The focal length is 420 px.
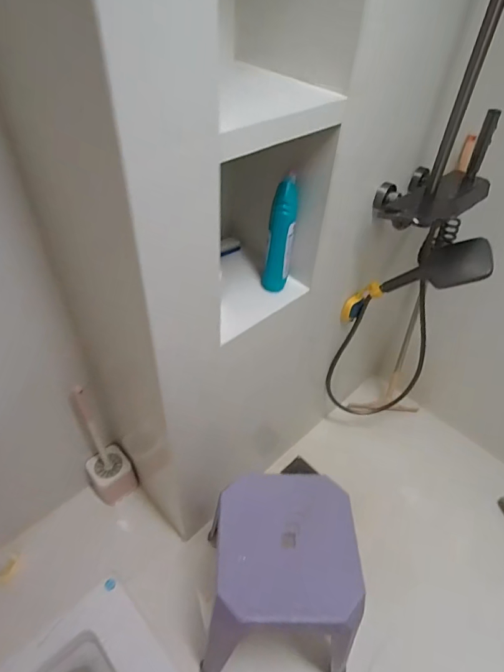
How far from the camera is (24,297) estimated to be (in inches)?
38.06

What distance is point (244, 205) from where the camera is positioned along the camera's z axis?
3.290ft

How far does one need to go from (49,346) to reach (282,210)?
68.8 centimetres

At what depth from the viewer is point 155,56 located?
0.427 meters

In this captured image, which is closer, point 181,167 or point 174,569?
point 181,167

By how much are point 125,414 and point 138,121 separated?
1049 millimetres

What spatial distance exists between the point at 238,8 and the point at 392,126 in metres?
0.404

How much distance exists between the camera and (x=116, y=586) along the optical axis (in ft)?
3.905

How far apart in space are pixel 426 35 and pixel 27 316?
1.038 meters

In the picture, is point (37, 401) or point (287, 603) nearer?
point (287, 603)

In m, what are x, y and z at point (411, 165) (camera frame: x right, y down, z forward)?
(0.374, -0.400, 0.981)

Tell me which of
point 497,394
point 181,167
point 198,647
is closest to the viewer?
point 181,167

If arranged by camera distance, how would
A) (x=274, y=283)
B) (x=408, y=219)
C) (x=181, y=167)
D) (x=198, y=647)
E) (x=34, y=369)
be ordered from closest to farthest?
(x=181, y=167) → (x=408, y=219) → (x=274, y=283) → (x=34, y=369) → (x=198, y=647)

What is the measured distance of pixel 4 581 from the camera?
117.1 cm

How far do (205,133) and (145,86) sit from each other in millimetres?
96

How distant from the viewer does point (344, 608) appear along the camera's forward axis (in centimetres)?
80.1

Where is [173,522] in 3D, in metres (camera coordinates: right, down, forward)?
(-0.240, 0.573, 1.284)

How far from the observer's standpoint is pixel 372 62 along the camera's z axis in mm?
852

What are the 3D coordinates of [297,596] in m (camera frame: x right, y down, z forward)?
(0.090, 0.509, 0.818)

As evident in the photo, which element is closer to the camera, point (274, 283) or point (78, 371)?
point (274, 283)

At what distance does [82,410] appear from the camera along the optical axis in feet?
3.637

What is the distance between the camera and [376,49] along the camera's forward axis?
839mm

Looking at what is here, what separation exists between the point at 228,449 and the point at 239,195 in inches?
30.20
